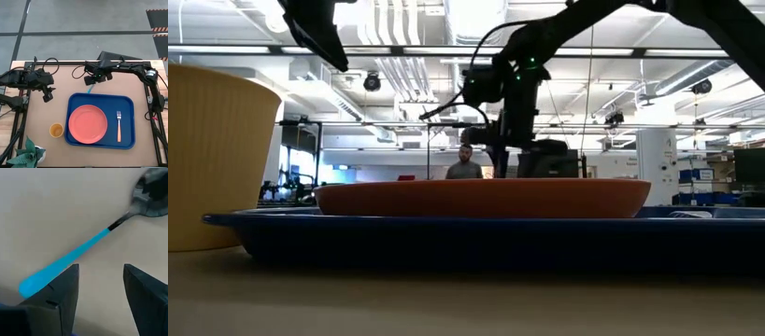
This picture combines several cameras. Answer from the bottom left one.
- Is the spoon near (115, 226) left or right of the robot hand?
(A) right
(B) left
- (A) right
- What's the distance from my viewpoint to the spoon near (115, 226)?
(A) 1059 millimeters
(B) 562 millimeters
(C) 298 millimeters
(D) 158 millimeters
- (D) 158 millimeters
- Find the gripper-frame vertical offset from the pointing axis to the spoon near (115, 226).
- up 18 millimeters
